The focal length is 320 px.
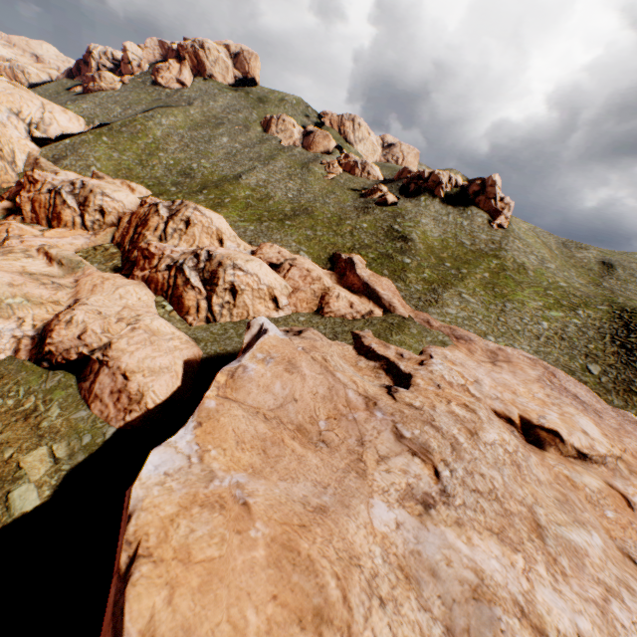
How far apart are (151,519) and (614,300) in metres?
63.1

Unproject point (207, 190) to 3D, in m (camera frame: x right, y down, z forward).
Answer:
(-23.17, -26.70, 66.50)

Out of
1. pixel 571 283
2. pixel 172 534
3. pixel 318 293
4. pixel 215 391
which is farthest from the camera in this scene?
pixel 571 283

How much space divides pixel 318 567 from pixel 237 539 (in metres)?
2.93

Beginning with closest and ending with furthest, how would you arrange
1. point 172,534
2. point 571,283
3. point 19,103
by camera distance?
1. point 172,534
2. point 571,283
3. point 19,103

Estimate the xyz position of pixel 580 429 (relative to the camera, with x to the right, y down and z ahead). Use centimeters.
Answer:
(1958, 829, 2378)

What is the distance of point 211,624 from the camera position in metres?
8.75

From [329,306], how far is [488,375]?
1802 centimetres

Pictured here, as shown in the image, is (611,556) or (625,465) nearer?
(611,556)

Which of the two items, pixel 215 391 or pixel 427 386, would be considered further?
pixel 427 386

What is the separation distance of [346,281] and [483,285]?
2017cm

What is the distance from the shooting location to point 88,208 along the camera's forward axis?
160 ft

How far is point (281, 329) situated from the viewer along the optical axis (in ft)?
94.2

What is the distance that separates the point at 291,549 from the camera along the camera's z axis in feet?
36.6

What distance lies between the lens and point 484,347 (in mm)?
33969

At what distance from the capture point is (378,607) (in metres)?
10.3

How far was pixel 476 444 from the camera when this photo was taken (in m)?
17.9

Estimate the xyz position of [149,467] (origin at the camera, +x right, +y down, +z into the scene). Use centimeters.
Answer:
(-710, 626, 1340)

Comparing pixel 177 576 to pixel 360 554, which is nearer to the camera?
pixel 177 576

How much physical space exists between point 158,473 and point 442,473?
13487 millimetres

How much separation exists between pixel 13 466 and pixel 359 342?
27471mm

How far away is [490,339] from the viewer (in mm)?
36250

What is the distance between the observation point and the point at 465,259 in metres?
53.0
